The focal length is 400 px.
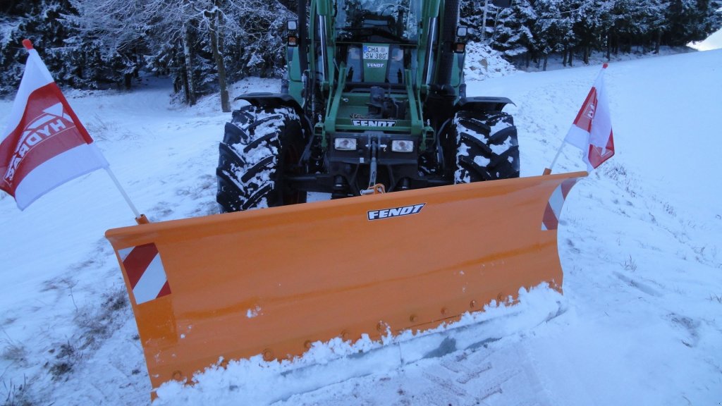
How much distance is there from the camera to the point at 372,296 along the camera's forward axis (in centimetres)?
259

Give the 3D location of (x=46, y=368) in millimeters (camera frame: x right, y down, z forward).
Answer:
(-1972, 1040, 2527)

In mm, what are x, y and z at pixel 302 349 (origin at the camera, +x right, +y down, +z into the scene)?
(-351, 886, 2432)

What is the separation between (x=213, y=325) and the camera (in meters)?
2.36

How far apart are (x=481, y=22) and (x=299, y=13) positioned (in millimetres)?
29076

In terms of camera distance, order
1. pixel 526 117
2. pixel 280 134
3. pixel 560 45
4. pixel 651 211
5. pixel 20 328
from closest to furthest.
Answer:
pixel 20 328
pixel 280 134
pixel 651 211
pixel 526 117
pixel 560 45

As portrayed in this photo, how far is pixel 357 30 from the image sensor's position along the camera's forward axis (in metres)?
4.51

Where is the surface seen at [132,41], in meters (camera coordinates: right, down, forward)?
(-11.31, -8.00, 19.94)

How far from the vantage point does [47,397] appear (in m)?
2.33

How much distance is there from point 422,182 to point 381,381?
7.29ft

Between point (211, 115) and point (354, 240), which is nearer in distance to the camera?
point (354, 240)

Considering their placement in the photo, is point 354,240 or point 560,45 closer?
point 354,240

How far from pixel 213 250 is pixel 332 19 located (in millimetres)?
3149

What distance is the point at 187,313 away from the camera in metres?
2.33

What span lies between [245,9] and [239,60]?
6195 millimetres

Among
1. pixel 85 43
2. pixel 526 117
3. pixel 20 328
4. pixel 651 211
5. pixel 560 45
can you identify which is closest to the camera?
pixel 20 328

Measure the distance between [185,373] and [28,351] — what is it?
1.26 meters

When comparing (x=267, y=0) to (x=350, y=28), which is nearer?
(x=350, y=28)

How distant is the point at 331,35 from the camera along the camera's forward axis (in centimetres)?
440

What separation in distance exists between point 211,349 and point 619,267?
12.1ft

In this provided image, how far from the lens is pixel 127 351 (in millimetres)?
2717

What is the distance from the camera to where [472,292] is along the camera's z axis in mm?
2801

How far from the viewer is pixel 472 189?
2.62 m
